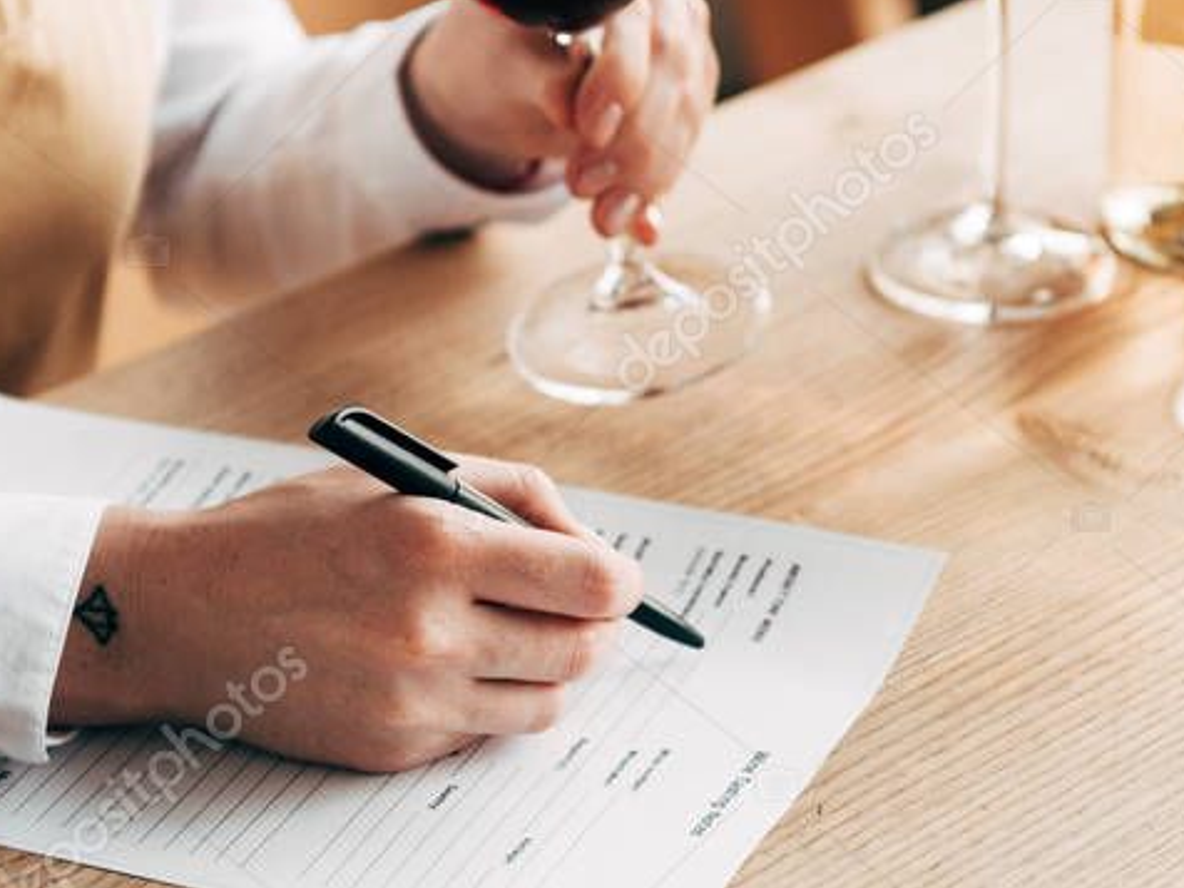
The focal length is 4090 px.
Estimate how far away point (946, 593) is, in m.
1.067
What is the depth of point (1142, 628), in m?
1.045
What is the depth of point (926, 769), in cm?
99.9
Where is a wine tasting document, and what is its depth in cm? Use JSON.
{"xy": [476, 814], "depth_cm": 99.8}
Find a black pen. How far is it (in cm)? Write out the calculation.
Pixel: (446, 486)
Edges: (329, 416), (700, 640)
Size in pixels = √((700 - 329)² + (640 - 416)²) = 433 px
Actual size ≈ 11.0 cm
Depth = focal length × actual size / size in pixels = 4090 × 11.0 / 433 = 103.9 cm
